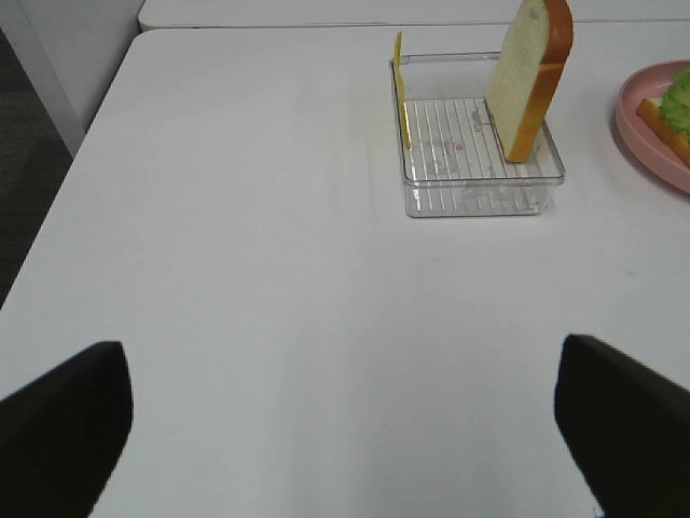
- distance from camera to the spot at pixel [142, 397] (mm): 372
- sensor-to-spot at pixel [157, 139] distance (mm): 550
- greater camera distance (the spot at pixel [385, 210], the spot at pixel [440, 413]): spot at pixel [385, 210]
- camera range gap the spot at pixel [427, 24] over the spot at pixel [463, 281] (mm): 260
